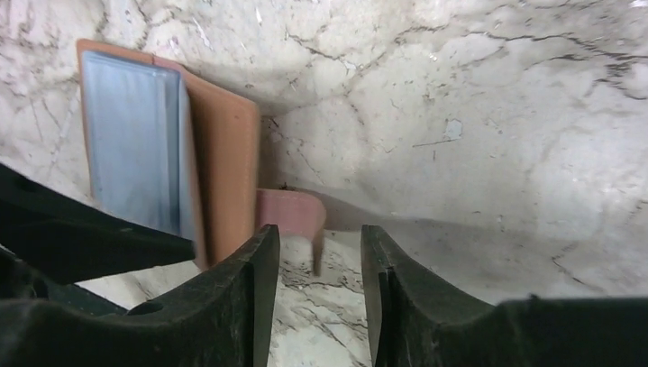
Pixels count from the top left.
(1) Which has the larger distance to the camera, the spot at pixel column 545, row 18 or the spot at pixel column 412, row 87?
Solution: spot at pixel column 412, row 87
(2) Is the spot at pixel column 257, row 311 located more distant from the camera compared to the spot at pixel column 450, row 139?
Solution: Nope.
(3) quick q: the spot at pixel column 338, row 324 farther from cam than the spot at pixel column 636, row 31?
Solution: Yep.
(4) I want to know how far the spot at pixel column 412, row 87 is from the spot at pixel column 450, row 139. I need it in cm. Digits only.
Solution: 2.4
